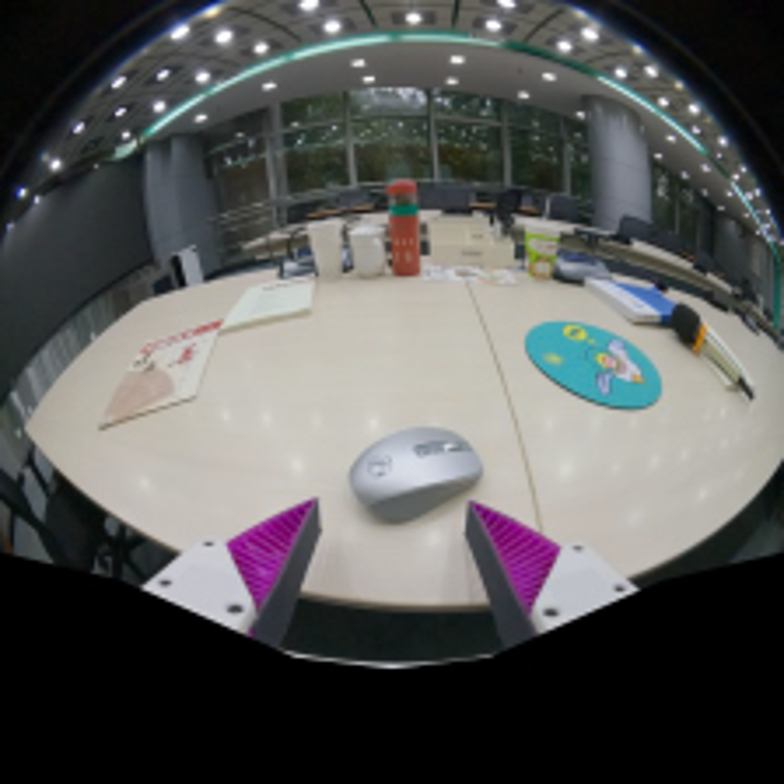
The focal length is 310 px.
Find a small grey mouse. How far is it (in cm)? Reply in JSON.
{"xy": [404, 474], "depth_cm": 20.3}
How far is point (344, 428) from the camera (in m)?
0.286
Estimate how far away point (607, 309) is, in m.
0.498
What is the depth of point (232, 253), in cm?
462.2
